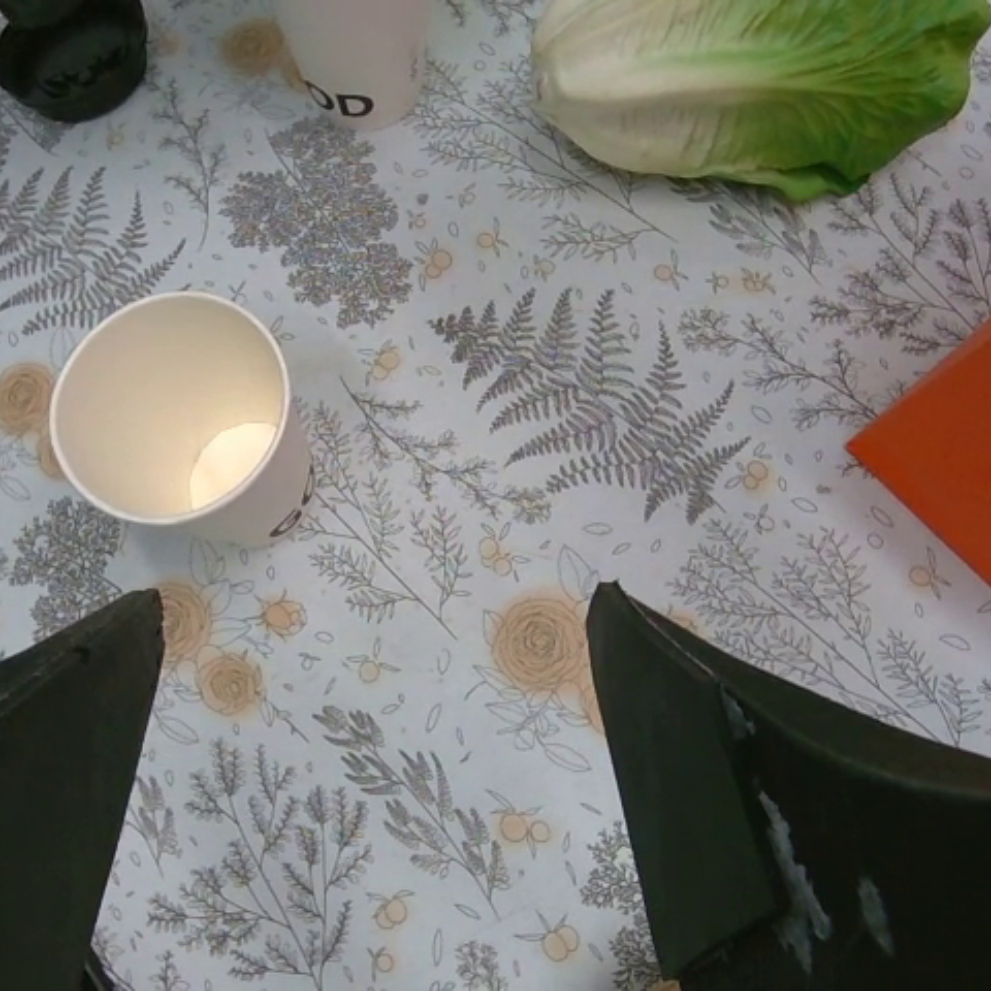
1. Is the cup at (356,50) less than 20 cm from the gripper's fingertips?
no
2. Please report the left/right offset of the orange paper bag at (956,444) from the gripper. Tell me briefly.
Maybe 21.1 cm to the right.
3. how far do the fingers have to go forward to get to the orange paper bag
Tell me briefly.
Estimated 12.6 cm.
